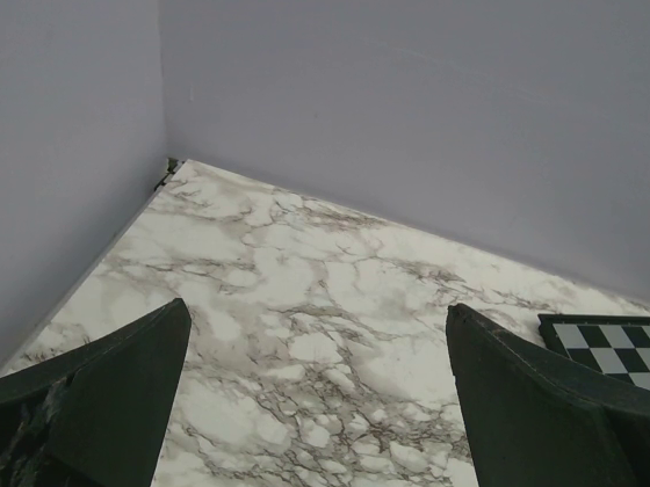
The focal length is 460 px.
Check which of the spot at (221,299) and the spot at (297,415) is farther from the camera.

The spot at (221,299)

Check which of the spot at (587,428) and the spot at (239,319) is farther from the camera.

The spot at (239,319)

Check which of the spot at (490,0) and the spot at (383,118) is farther from the camera.

The spot at (383,118)

Checking: how far is the spot at (239,319) from the spot at (297,415)?

12.7 cm

What's the camera's distance to the spot at (206,295)?

52.1 cm

what's the real distance the spot at (587,428) to the spot at (206,295)

48.9 cm

